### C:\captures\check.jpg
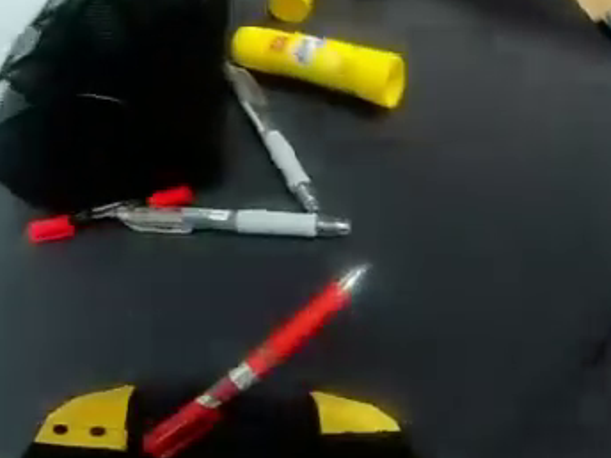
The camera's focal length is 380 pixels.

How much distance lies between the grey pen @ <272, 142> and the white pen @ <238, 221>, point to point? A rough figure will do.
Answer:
approximately 5 cm
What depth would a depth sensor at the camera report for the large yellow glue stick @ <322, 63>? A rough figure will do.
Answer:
approximately 20 cm
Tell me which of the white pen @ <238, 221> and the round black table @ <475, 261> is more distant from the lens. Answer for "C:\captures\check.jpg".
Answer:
the white pen
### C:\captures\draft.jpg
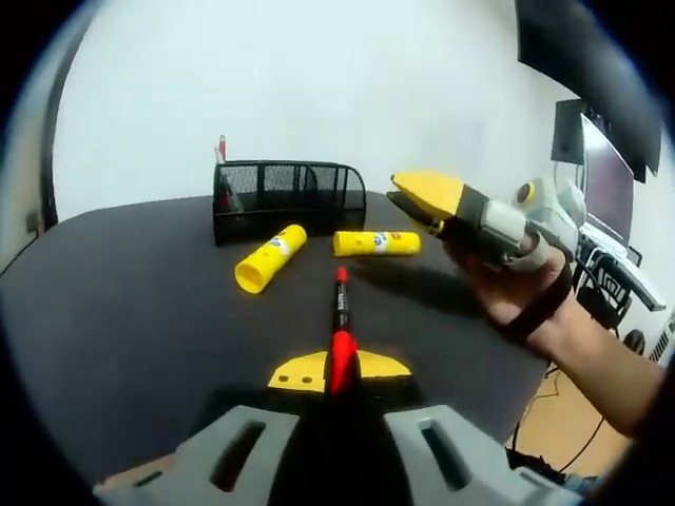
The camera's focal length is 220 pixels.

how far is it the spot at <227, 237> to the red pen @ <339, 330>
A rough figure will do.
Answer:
approximately 21 cm
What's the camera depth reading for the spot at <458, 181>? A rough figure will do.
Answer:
approximately 13 cm
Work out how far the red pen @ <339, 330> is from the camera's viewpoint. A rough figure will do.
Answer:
approximately 15 cm
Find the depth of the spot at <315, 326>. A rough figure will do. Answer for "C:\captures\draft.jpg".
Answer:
approximately 16 cm
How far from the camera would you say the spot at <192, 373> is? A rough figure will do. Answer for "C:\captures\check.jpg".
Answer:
approximately 16 cm
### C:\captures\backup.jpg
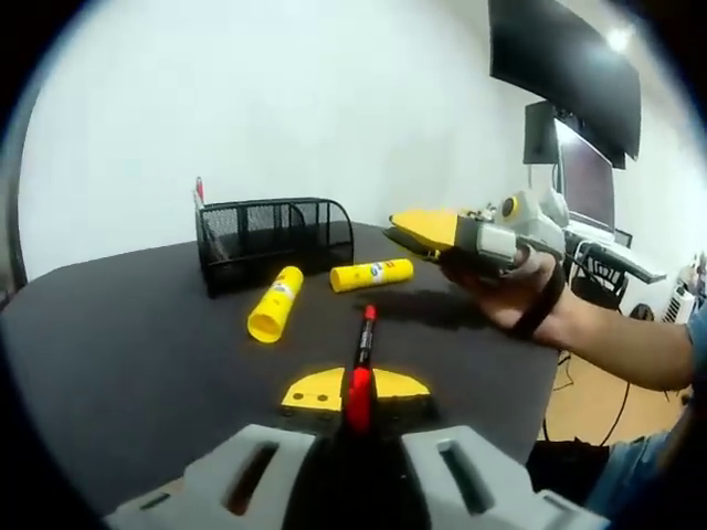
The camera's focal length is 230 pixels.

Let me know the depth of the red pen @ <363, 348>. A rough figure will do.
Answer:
approximately 17 cm
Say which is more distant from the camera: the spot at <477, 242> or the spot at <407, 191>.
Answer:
the spot at <407, 191>
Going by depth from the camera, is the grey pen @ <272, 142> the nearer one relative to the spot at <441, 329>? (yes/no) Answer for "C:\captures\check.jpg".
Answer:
no
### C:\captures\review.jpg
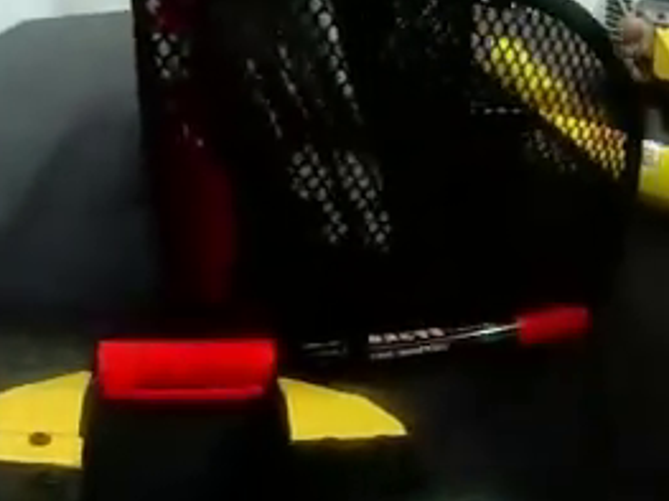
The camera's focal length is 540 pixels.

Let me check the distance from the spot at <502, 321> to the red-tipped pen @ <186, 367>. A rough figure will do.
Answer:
approximately 9 cm
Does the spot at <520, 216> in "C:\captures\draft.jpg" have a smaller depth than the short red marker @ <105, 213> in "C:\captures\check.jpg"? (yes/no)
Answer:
yes
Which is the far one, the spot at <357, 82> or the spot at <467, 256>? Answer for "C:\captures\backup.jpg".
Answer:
the spot at <357, 82>
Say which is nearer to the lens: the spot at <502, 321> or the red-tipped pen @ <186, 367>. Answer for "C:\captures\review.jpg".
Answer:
the red-tipped pen @ <186, 367>
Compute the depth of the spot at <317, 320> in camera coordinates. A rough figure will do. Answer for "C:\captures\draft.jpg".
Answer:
approximately 16 cm
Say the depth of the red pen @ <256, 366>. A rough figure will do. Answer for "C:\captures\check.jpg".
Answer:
approximately 15 cm
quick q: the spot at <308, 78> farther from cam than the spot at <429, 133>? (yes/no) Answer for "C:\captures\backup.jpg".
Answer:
no
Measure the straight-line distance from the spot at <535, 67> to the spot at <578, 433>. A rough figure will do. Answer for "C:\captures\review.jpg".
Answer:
approximately 9 cm
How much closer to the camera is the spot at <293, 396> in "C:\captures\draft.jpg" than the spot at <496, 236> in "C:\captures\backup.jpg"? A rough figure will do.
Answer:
9 cm
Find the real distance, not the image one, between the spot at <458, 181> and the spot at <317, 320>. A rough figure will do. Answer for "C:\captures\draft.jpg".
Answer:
approximately 14 cm
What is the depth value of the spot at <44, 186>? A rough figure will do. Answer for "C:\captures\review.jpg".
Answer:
approximately 21 cm
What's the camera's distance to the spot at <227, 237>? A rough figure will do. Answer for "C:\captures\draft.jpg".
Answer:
approximately 27 cm
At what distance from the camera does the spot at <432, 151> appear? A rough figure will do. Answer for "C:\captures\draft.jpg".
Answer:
approximately 85 cm
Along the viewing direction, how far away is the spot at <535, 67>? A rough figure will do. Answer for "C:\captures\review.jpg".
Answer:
approximately 12 cm
